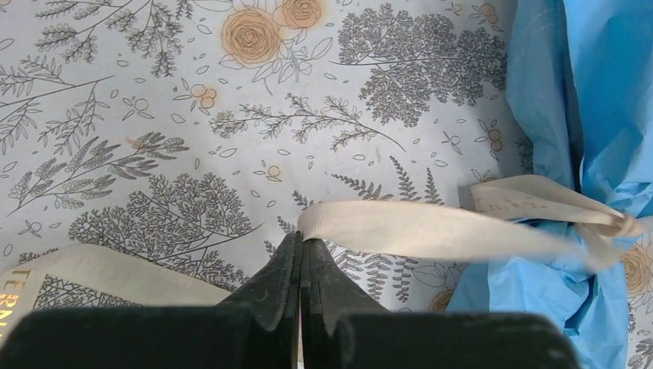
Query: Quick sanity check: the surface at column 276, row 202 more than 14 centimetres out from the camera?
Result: yes
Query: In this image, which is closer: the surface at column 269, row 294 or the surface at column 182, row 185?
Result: surface at column 269, row 294
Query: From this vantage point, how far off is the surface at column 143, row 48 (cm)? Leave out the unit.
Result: 24.0
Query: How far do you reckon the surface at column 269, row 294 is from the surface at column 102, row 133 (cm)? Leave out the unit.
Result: 20.1
